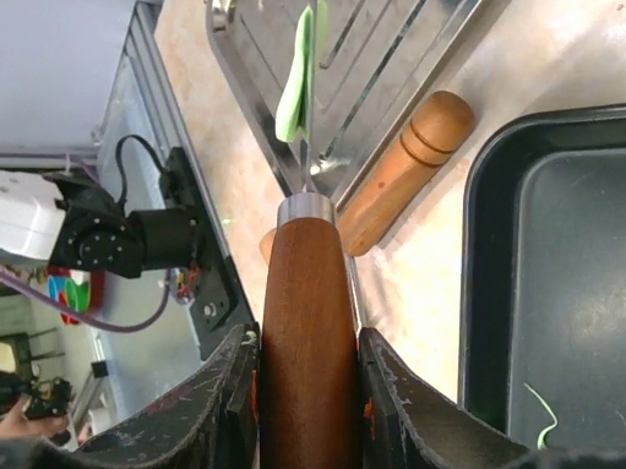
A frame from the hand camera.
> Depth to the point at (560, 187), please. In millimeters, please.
approx. 243 millimeters
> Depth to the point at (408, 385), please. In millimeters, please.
approx. 97 millimeters
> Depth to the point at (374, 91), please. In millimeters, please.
approx. 337 millimeters
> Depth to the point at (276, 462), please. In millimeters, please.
approx. 110 millimeters
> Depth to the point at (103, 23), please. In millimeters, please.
approx. 678 millimeters
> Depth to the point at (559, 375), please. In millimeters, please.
approx. 248 millimeters
